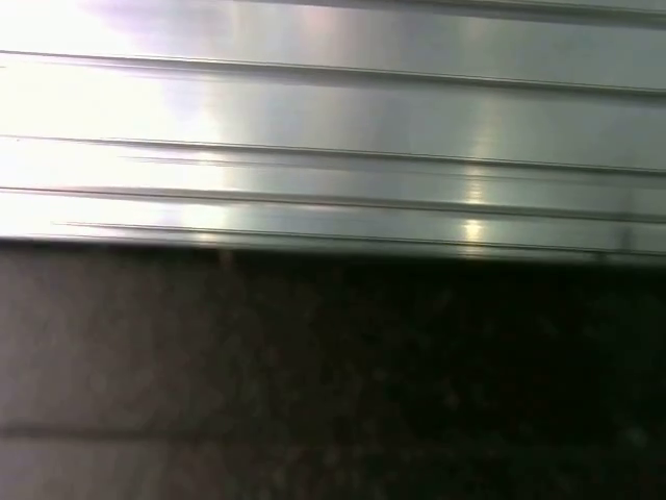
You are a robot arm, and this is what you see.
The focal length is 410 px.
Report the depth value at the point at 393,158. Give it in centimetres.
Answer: Close to 19.7 centimetres.
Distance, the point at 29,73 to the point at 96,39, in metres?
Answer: That's roughly 0.036 metres.
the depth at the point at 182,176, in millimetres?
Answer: It's 196 millimetres away.
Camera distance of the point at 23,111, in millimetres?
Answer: It's 193 millimetres away.
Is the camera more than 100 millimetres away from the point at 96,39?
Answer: Yes.
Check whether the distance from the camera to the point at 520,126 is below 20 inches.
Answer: Yes.
